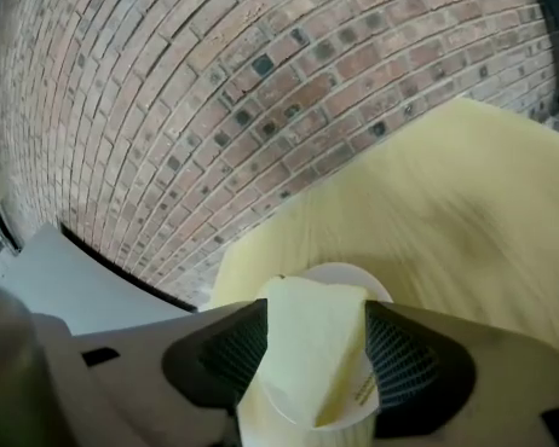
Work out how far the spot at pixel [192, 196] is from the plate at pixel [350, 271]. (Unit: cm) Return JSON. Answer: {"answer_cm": 61.4}
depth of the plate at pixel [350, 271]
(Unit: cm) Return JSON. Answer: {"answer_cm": 17.6}
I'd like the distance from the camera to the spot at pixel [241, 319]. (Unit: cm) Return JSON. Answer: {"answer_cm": 7.7}
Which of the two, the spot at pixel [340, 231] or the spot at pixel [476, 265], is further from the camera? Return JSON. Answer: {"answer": "spot at pixel [340, 231]"}
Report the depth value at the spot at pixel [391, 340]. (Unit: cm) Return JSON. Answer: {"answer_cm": 6.6}
